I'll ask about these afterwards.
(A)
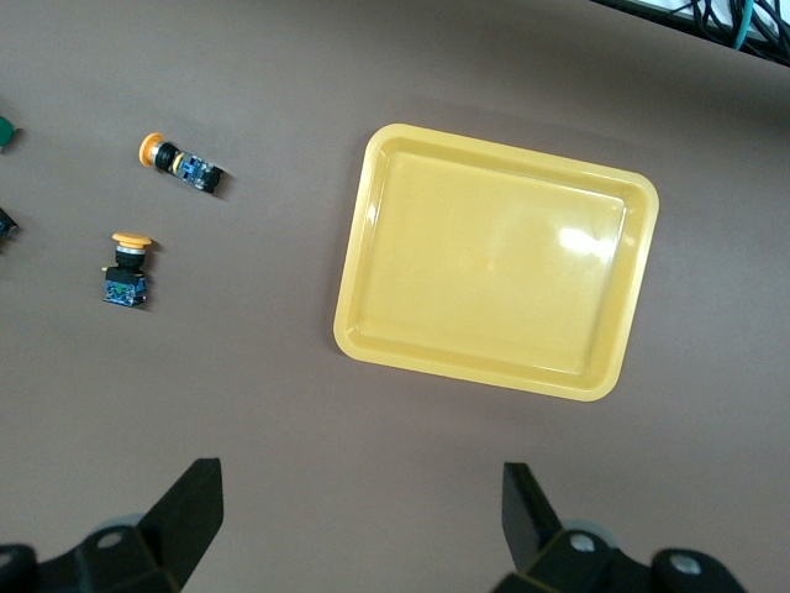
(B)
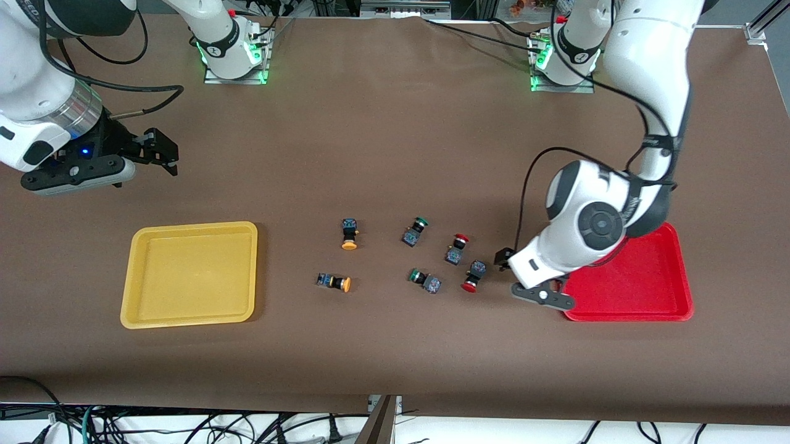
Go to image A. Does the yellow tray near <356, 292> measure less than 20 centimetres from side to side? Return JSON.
{"answer": false}
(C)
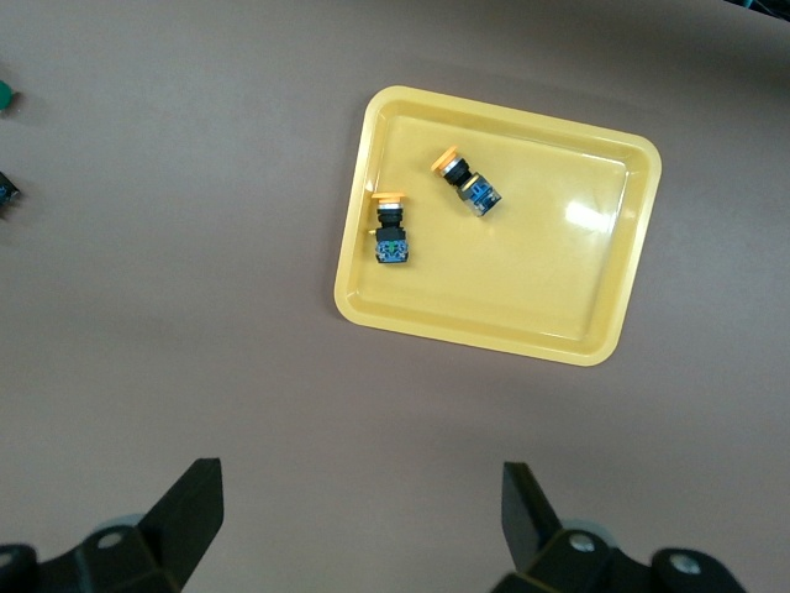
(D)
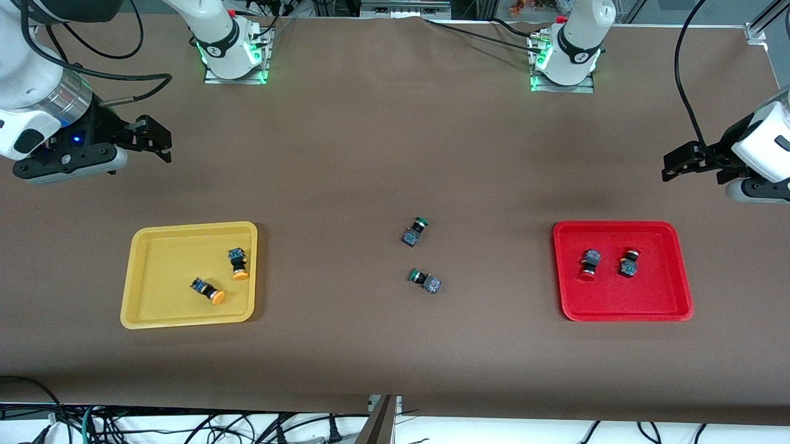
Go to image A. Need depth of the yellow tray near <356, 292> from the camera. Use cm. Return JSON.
{"answer_cm": 53.9}
